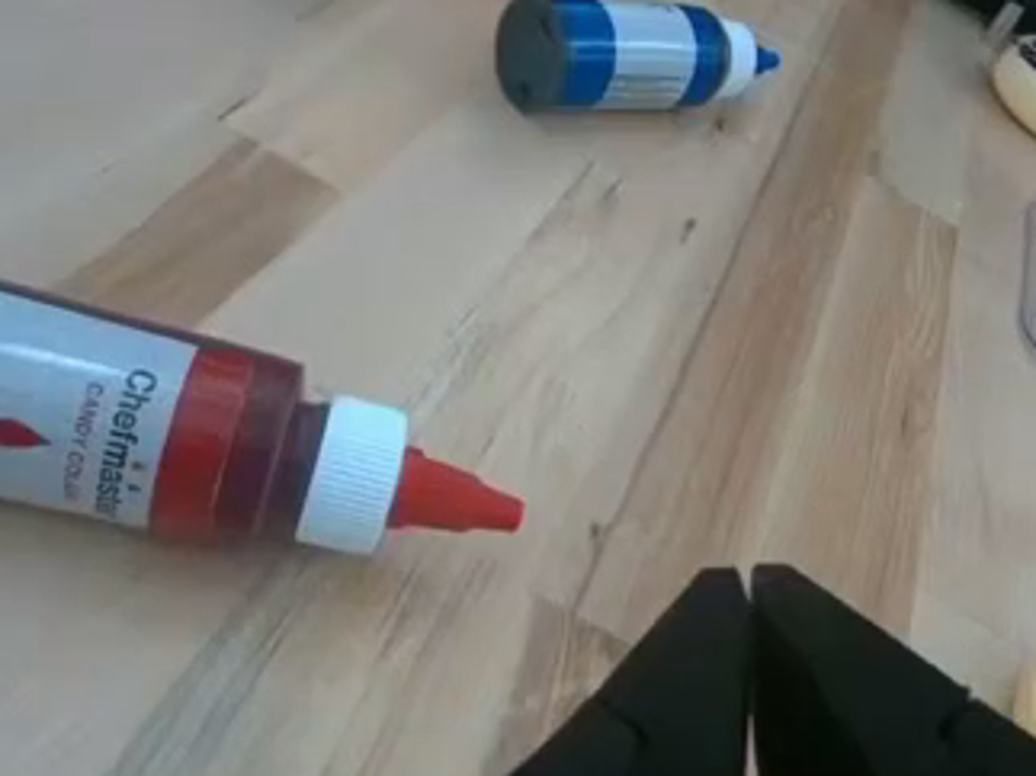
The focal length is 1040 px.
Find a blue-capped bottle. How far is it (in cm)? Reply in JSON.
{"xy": [594, 52], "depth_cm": 32.1}
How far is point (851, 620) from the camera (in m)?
0.091
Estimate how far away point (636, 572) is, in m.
0.228
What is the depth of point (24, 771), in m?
0.152
